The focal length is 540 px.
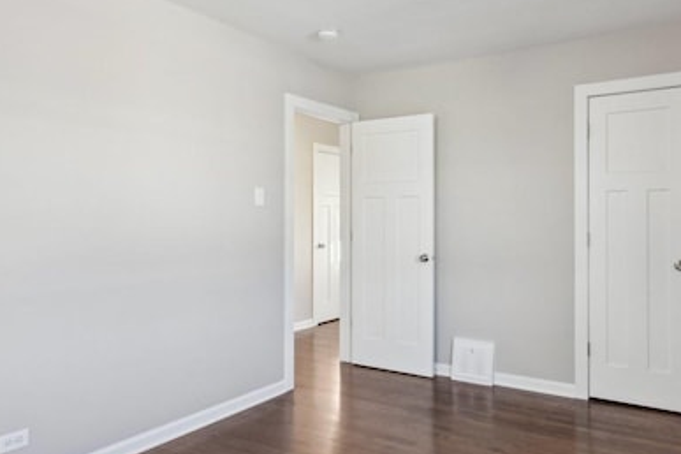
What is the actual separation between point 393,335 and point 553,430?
1586 mm

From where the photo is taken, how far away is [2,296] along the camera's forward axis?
8.67 feet

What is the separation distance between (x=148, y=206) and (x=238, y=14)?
130cm

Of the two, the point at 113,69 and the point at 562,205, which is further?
the point at 562,205

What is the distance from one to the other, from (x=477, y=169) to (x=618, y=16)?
1459 mm

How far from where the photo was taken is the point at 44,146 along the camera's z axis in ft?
9.06

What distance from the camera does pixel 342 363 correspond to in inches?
188

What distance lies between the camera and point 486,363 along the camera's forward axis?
4081 millimetres

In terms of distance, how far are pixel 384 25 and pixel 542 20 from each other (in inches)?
40.2

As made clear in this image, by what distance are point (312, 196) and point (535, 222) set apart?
3.06m

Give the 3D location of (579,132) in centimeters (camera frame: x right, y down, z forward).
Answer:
(167, -66, 359)

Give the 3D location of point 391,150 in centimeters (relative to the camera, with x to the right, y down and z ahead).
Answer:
(44, -64, 448)

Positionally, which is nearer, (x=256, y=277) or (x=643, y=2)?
(x=643, y=2)

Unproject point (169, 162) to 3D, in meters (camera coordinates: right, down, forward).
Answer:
(-0.99, -0.39, 3.31)

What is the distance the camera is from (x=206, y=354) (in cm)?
356

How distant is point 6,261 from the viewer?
2644 mm

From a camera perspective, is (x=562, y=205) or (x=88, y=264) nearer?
(x=88, y=264)

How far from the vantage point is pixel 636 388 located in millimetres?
3453

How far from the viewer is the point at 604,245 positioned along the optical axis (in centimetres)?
353

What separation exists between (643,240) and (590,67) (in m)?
1.24

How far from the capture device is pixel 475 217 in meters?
4.14
